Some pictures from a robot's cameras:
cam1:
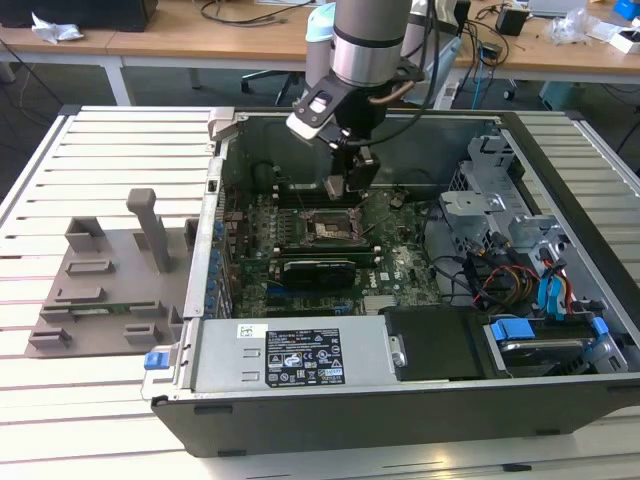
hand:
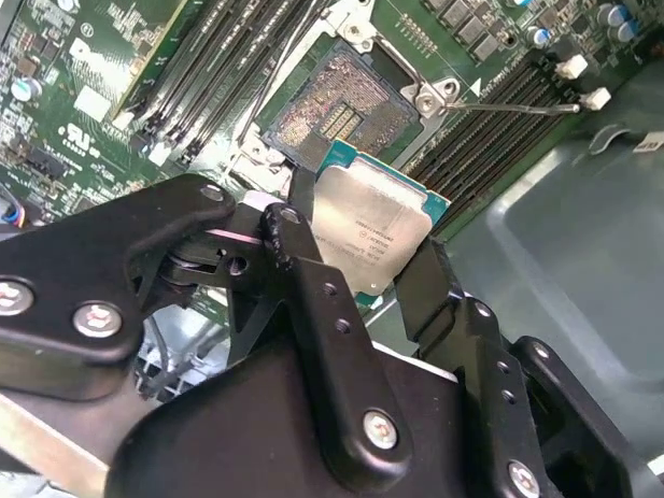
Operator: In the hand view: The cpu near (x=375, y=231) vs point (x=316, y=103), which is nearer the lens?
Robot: cpu near (x=375, y=231)
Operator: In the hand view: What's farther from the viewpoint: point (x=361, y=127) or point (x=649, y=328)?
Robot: point (x=361, y=127)
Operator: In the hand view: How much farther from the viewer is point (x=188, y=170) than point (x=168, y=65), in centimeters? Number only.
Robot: 3.0
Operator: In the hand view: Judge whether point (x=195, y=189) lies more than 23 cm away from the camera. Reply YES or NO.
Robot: NO.
